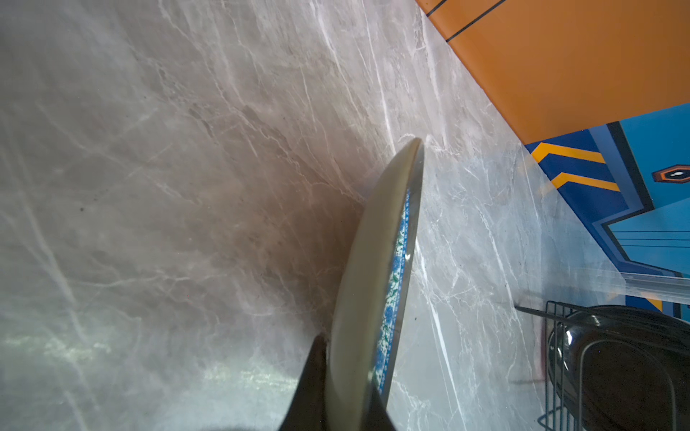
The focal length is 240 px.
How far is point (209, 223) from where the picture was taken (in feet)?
0.405

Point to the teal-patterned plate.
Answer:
(373, 260)

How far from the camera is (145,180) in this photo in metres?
0.111

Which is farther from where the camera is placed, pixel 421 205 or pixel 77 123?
pixel 421 205

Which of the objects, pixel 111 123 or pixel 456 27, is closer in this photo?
pixel 111 123

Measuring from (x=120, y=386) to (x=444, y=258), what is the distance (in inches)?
8.99

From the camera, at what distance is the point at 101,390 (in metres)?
0.100

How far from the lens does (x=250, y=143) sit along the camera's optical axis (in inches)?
5.37

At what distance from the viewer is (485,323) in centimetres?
25.3

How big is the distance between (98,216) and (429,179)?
21.9 cm

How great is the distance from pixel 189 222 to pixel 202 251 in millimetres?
15

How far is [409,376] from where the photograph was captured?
19.1cm

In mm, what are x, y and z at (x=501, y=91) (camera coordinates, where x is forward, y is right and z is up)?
(303, 207, 141)

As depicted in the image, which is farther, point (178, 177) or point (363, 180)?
point (363, 180)

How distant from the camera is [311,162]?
155 mm

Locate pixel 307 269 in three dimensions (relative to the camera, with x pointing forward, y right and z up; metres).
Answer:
(0.150, -0.018, -0.033)

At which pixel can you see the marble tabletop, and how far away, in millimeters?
(150,167), 112 millimeters

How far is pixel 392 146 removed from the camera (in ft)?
0.639

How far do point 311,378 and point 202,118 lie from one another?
12.2 centimetres
